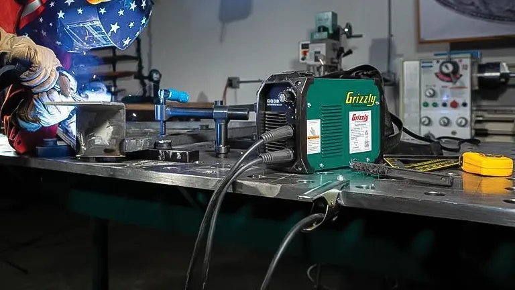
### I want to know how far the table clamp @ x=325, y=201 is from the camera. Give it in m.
1.63 metres.

